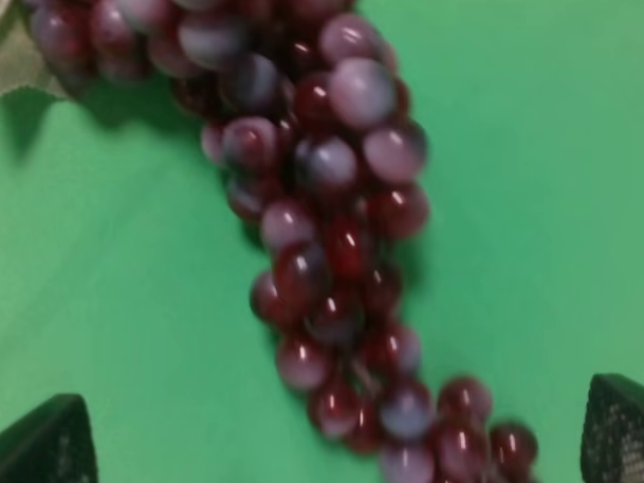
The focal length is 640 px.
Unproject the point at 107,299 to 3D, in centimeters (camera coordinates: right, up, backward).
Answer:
(-7.2, -2.0, -21.9)

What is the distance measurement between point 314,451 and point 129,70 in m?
0.141

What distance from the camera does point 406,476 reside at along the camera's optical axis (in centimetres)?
20.8

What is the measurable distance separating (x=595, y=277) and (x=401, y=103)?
10.5cm

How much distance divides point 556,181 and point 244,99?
0.119 metres

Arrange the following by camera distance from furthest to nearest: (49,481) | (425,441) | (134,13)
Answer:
(425,441), (134,13), (49,481)

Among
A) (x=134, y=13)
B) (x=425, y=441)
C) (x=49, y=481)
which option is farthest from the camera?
(x=425, y=441)

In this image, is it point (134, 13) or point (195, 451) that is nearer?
point (134, 13)

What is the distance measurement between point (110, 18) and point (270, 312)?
100 millimetres

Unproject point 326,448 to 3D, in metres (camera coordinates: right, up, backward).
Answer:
(0.001, -0.073, -0.227)

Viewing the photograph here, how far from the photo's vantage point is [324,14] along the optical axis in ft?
0.642

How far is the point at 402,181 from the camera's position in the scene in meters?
0.191

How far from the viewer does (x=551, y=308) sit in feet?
0.769

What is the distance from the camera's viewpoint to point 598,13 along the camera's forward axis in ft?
0.783

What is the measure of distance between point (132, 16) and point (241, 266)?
0.088 metres

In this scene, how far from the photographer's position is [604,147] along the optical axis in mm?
238

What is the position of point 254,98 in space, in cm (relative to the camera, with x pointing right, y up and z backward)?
(-2.0, 4.2, -19.2)

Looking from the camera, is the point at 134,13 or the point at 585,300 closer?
the point at 134,13

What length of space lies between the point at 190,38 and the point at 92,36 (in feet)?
0.141

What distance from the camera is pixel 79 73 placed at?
8.35 inches

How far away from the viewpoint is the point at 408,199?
0.640ft

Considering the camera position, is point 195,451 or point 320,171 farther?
point 195,451

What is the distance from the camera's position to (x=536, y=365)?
23.3 cm
